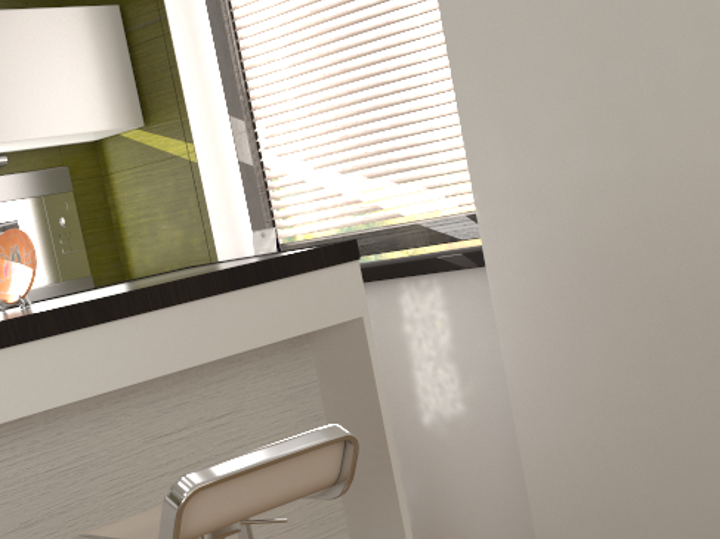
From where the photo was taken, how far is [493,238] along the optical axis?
145 inches

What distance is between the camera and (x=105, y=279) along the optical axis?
4.95m

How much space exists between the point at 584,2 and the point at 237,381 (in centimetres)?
129

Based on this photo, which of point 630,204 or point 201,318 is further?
point 630,204

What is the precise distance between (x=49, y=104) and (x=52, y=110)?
22 mm

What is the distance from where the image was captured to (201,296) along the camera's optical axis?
9.61ft

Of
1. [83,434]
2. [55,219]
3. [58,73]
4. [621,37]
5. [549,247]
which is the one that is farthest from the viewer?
[55,219]

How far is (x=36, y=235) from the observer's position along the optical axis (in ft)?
15.5

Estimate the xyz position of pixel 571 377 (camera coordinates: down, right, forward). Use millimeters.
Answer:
(294, 575, 3571)

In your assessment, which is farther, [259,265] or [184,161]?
[184,161]

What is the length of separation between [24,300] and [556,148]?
4.66 ft

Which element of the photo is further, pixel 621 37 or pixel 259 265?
pixel 621 37

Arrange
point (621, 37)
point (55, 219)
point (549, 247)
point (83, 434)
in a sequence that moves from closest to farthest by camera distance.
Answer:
point (83, 434) < point (621, 37) < point (549, 247) < point (55, 219)

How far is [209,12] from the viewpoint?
4670 mm

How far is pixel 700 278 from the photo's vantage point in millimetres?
3267

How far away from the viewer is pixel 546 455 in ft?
12.0

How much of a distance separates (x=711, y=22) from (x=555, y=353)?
3.18 feet

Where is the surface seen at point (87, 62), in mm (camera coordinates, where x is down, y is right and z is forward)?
(-715, -945, 4596)

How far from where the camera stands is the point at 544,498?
3702mm

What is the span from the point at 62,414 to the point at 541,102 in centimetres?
150

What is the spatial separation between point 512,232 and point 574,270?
0.22 metres

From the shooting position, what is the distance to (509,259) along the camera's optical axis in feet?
12.0

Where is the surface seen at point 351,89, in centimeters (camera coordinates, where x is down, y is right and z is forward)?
(-59, -3, 435)
